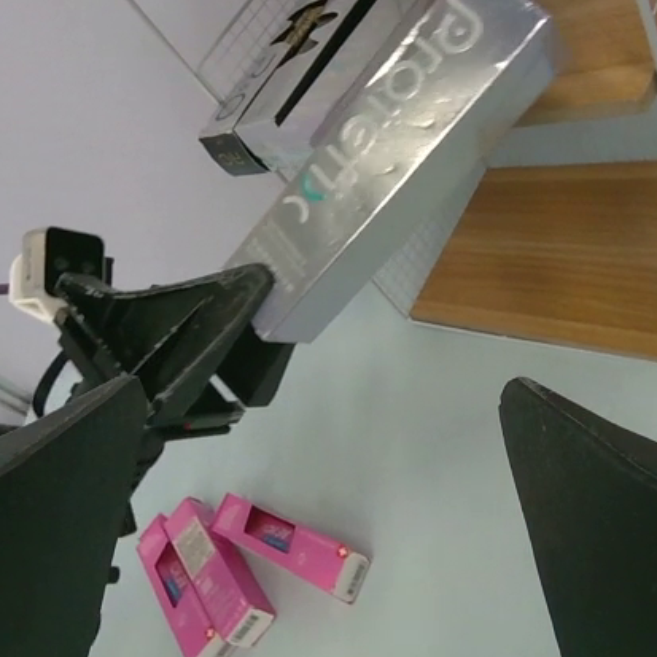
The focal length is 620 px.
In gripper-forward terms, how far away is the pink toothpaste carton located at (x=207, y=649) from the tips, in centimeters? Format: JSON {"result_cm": 2.7}
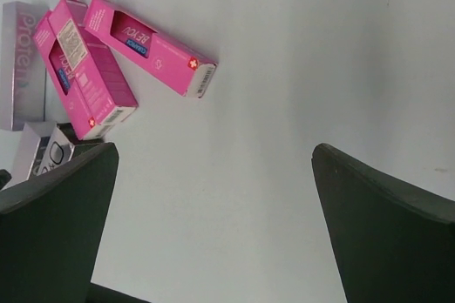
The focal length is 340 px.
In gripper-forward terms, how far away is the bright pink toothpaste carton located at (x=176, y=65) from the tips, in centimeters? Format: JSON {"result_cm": 14.9}
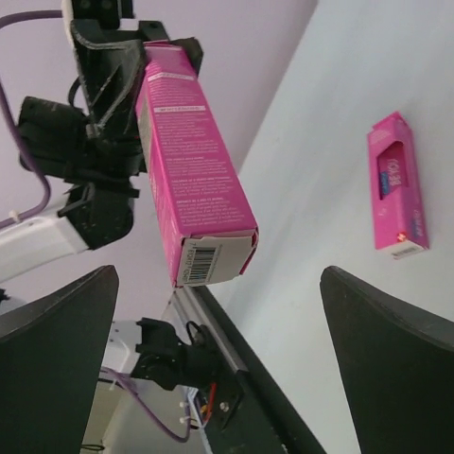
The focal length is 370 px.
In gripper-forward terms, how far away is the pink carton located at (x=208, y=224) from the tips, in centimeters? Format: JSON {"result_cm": 1.6}
